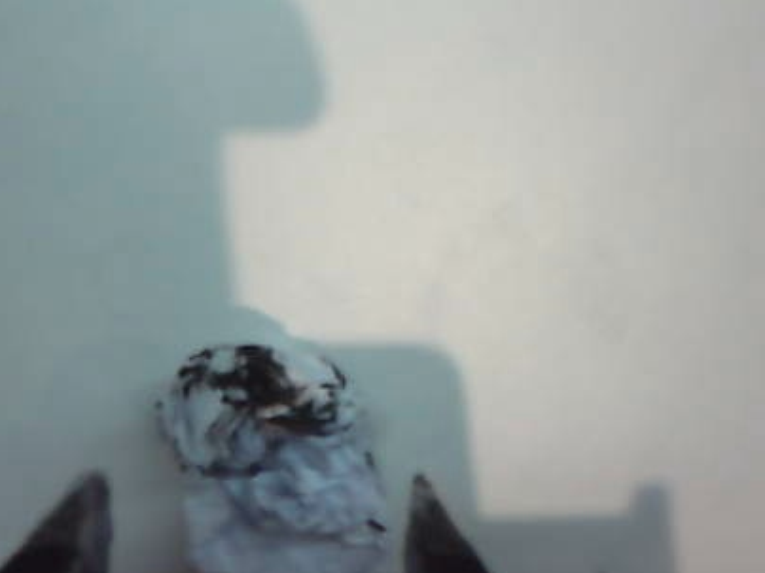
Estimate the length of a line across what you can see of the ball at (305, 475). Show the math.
True size ≈ 3.1 cm
Edge pixels: (182, 504), (374, 460)
Apparent size = √((374 − 182)² + (504 − 460)²) = 197 px
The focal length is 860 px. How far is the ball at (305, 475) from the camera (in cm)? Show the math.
Depth = focal length × true size ÷ apparent size = 860 × 3.1 ÷ 197 = 13.5 cm
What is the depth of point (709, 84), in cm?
15.2
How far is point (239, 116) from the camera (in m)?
0.149
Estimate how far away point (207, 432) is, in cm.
13.0
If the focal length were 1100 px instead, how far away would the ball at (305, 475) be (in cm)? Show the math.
Depth = focal length × true size ÷ apparent size = 1100 × 3.1 ÷ 197 = 17.3 cm
